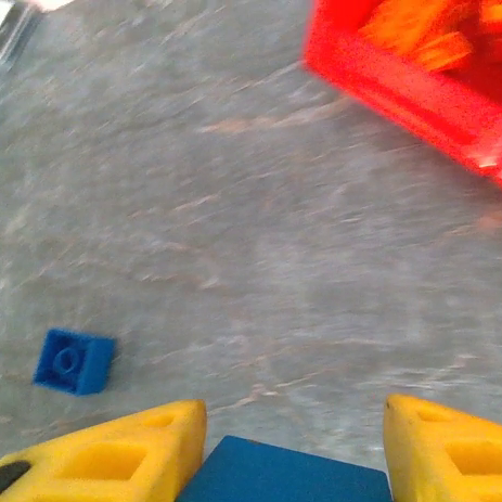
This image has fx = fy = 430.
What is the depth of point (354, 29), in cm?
23.1
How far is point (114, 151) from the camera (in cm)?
28.8
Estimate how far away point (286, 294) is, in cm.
23.6
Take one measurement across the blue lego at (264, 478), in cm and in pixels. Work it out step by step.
True span ≈ 3.6 cm
Opposite edges: (193, 478), (386, 478)
Span in the image = 386 − 193 = 193 px
